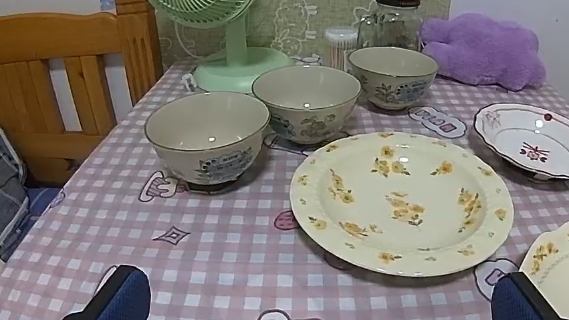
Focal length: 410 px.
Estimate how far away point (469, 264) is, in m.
0.29
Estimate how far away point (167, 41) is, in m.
0.76
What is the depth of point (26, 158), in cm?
90.5
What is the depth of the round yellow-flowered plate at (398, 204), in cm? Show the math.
Physical size ≈ 20.2 cm
Edges: (291, 185), (512, 222)
Size in pixels = sqrt((512 - 291)^2 + (222 - 185)^2) = 224 px
Distance = focal length * physical size / size in pixels = 410 * 20.2 / 224 = 37.0 cm
